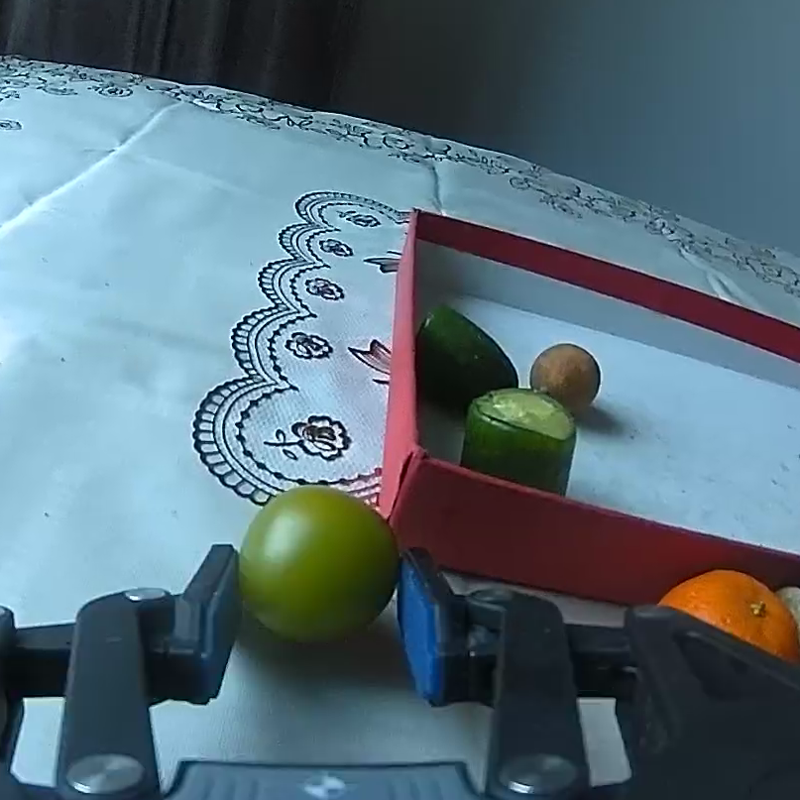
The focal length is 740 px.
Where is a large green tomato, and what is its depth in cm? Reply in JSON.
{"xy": [319, 557], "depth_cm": 13.5}
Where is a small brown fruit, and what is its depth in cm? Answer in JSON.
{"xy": [567, 374], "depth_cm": 25.6}
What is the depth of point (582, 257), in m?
0.329
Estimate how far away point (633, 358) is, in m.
0.322
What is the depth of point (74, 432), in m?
0.202
